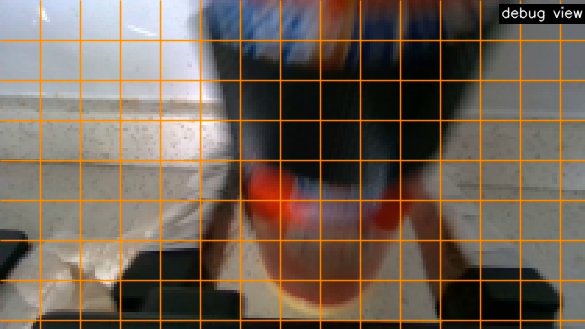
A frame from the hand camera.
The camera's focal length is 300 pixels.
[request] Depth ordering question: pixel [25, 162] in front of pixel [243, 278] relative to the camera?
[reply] No
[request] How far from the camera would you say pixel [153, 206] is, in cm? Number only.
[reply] 17.3
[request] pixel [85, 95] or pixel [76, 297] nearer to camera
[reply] pixel [76, 297]
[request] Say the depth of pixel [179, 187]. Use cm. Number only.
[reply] 18.4
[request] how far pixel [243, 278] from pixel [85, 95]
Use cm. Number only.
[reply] 14.5
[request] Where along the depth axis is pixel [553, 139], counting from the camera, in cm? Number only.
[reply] 15.8
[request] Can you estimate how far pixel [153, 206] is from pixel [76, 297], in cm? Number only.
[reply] 5.7
